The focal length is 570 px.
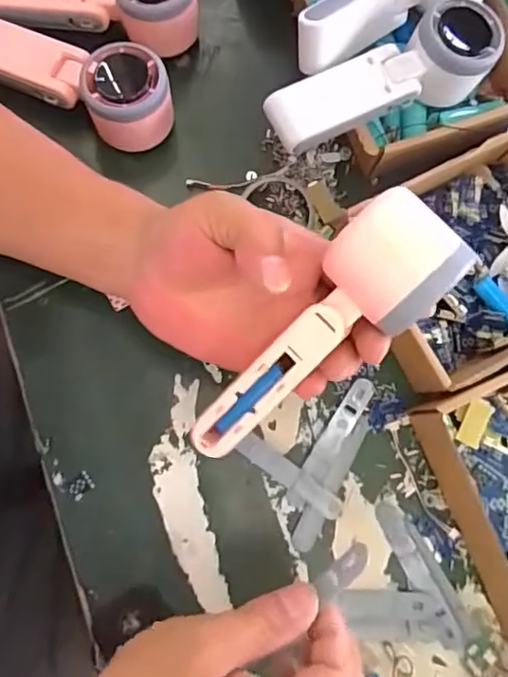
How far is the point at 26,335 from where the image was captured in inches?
15.58

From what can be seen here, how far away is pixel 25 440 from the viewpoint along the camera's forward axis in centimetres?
51.5

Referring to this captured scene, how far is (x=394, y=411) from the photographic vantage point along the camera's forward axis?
0.404m

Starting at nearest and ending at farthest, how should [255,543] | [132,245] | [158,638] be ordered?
[158,638]
[132,245]
[255,543]

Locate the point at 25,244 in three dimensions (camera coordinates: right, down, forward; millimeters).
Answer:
(-141, -59, 351)

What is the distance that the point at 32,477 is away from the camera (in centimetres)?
50.9

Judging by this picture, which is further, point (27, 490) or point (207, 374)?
point (27, 490)

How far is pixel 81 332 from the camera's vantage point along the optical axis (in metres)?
0.403

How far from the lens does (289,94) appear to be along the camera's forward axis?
36.6 cm

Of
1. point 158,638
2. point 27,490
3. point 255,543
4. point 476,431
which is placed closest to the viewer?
point 158,638

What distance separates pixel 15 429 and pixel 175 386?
0.659 ft

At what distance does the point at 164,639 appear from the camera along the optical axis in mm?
273

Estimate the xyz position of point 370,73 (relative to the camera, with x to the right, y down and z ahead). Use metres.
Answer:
(0.080, -0.183, 0.378)

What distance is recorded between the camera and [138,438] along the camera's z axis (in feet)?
1.276

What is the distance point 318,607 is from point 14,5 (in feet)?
1.460

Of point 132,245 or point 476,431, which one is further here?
point 476,431

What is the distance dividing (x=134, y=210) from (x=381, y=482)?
0.244m

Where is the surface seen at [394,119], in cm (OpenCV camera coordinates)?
(10.5, -16.3, 41.0)

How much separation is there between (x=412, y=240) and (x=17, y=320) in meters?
0.274

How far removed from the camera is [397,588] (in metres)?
0.389

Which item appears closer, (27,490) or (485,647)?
(485,647)

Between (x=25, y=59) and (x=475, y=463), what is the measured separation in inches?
16.24

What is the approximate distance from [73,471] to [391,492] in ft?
0.693
